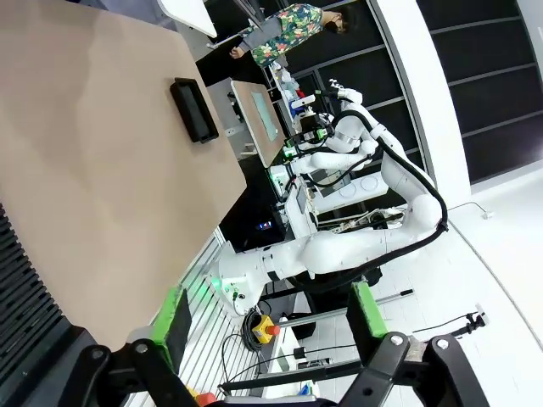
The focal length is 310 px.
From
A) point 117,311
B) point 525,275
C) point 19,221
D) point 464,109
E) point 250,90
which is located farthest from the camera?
point 464,109

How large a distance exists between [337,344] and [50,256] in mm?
3072

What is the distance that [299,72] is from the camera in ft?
14.178

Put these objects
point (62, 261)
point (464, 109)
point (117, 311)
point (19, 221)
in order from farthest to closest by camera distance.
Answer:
point (464, 109) → point (117, 311) → point (62, 261) → point (19, 221)

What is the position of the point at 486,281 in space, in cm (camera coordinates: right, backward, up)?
(234.9, -271.0, -79.1)

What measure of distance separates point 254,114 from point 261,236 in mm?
1230

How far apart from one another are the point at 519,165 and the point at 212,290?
578.1 centimetres

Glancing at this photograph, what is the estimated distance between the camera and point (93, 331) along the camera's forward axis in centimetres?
32.9

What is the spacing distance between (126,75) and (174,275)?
42.6 centimetres

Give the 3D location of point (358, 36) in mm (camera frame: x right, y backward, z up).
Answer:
(1309, -3976, 2560)

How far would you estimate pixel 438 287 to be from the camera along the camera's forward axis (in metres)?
3.021

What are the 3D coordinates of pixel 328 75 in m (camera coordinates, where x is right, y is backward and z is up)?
(0.873, -4.283, 2.006)

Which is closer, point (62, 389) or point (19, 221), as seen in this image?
point (62, 389)

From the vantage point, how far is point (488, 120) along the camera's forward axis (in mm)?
4033

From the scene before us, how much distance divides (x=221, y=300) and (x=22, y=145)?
0.742 metres

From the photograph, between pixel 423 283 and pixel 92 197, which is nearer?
pixel 92 197

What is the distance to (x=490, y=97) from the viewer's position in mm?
3872

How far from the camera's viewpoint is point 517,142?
4.048 m

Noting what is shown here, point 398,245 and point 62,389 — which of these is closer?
point 62,389

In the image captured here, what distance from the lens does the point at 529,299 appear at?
2.160 meters

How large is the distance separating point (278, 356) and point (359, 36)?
14.624 ft

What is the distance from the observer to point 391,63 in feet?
13.315

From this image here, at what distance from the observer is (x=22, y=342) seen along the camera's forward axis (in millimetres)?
210
